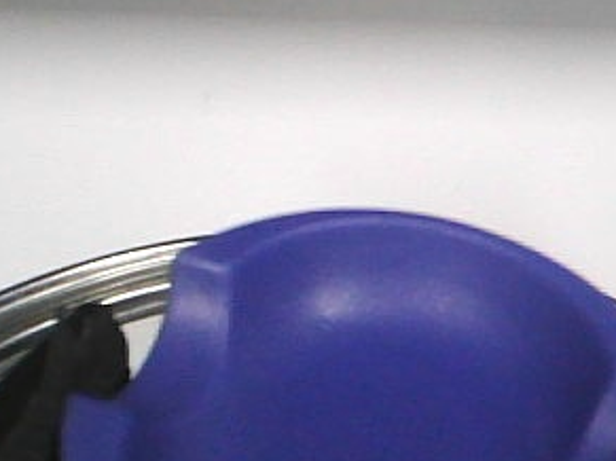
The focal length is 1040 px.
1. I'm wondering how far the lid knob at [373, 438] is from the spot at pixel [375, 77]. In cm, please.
29.6 cm
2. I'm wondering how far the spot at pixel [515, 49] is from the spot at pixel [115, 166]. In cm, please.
16.1 cm
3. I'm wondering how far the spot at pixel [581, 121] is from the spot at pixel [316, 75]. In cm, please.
11.1 cm
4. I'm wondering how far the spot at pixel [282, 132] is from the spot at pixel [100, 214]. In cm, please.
7.6 cm
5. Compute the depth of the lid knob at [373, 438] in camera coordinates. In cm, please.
11.5 cm
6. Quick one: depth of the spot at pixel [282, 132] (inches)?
15.9 in
